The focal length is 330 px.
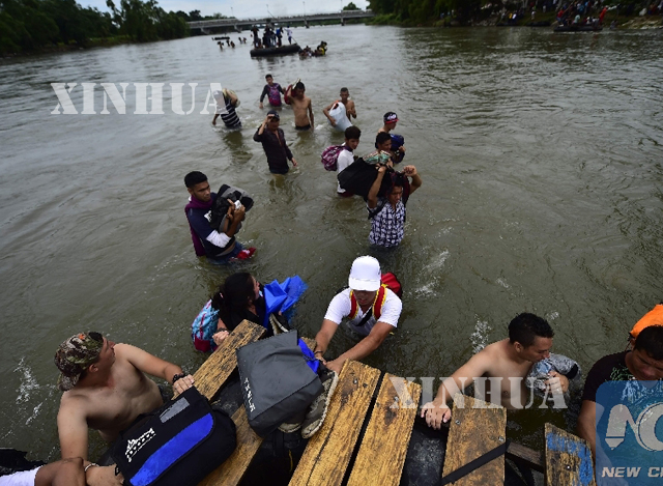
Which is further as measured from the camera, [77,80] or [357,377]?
[77,80]

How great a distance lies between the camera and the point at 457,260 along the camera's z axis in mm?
5074

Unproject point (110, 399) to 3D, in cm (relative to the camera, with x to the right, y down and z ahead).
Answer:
(-172, 121, 255)

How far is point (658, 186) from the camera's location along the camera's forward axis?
6.33m

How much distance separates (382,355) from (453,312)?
1.17 m

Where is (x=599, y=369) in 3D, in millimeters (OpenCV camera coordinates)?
(2055, 970, 2525)

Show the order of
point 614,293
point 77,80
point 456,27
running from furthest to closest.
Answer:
point 456,27, point 77,80, point 614,293

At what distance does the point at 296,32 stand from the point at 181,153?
7514cm

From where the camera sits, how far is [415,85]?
15.2 meters

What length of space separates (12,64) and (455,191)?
51137 millimetres

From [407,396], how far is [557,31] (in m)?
35.5

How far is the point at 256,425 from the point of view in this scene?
1.77m

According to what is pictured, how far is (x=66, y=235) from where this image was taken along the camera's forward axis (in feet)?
21.5

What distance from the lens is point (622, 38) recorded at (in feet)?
69.6

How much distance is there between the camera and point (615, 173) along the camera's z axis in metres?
6.90

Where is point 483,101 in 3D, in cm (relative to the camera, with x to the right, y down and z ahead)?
(562, -526, 1219)

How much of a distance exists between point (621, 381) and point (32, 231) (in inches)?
372

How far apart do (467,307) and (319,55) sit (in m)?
29.8

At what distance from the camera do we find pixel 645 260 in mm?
4680

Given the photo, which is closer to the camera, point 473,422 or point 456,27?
point 473,422

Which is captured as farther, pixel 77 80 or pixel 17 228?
pixel 77 80

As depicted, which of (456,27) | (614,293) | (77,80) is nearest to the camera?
(614,293)

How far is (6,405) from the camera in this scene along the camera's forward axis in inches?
142
